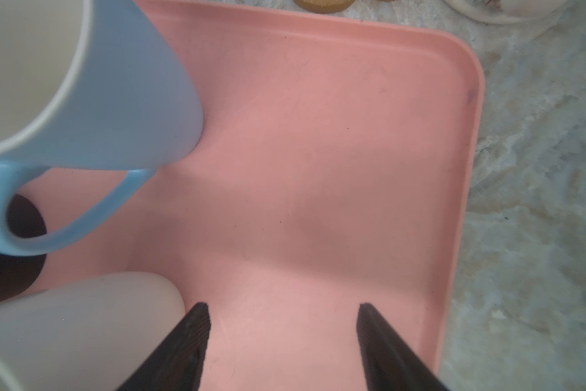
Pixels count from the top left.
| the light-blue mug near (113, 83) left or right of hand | left |
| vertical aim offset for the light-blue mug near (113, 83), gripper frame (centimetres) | 8.0 up |
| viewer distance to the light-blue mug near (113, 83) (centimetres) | 8.6 |
